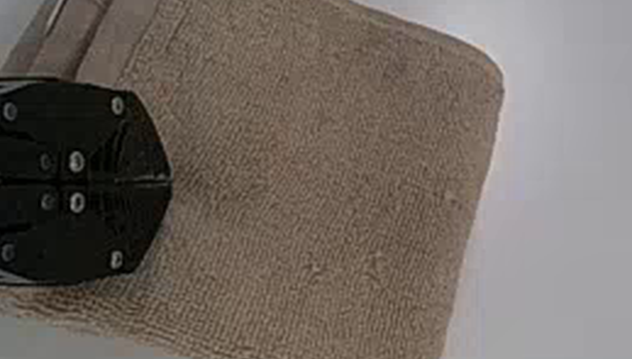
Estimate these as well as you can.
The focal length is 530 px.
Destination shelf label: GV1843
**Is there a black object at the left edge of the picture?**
Yes, there is a black object at the left edge of the picture.

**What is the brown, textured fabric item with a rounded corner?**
It appears to be a folded towel.

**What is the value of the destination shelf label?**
The destination shelf label is GV1843.

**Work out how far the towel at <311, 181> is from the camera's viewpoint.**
Its depth is about 22.4 centimetres.

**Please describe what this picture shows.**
The picture shows a brown, folded towel-like cloth on a pale grey surface, with a black gripper part bearing several screws at the left edge.

